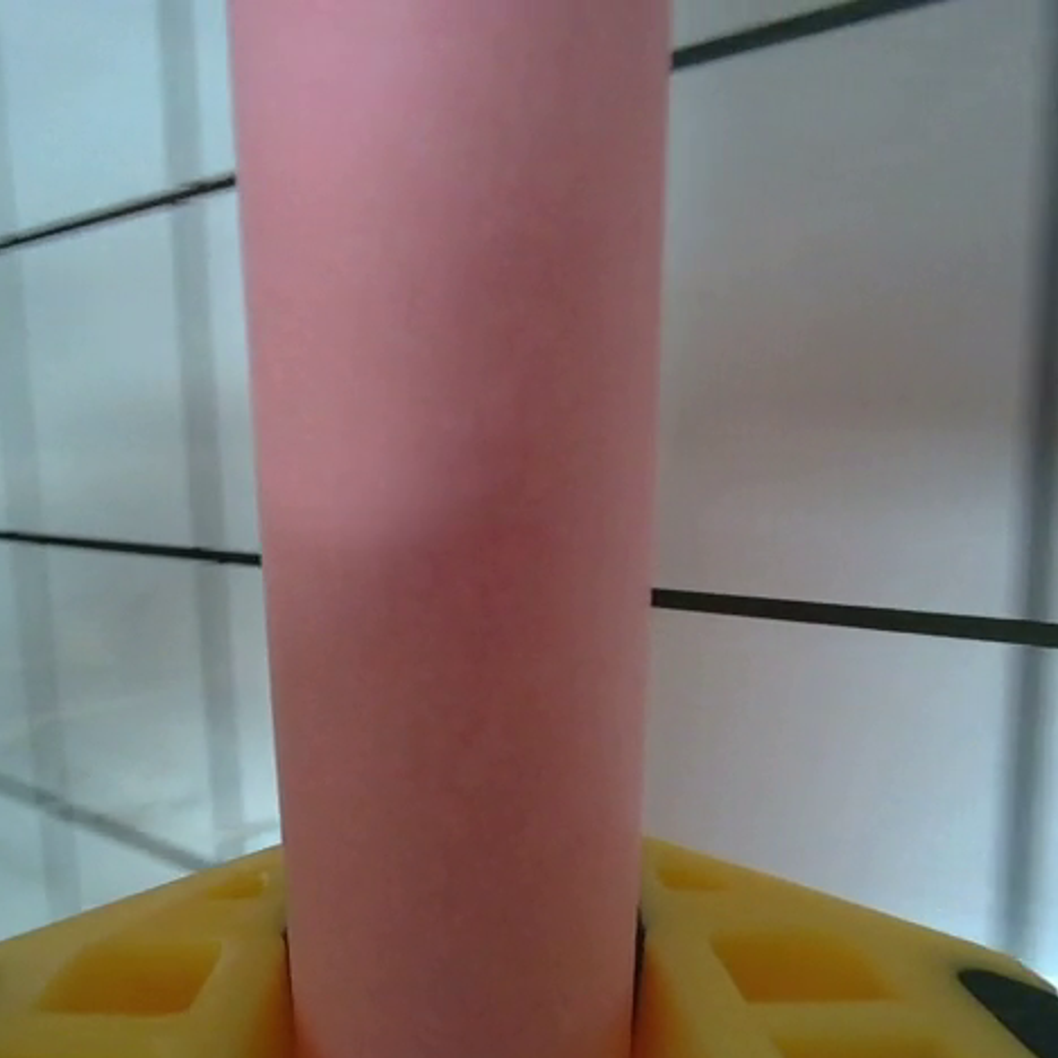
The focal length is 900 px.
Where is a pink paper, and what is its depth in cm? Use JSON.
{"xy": [451, 159], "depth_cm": 4.7}
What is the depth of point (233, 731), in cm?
26.4
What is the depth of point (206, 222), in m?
0.242
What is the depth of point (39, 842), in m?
0.346
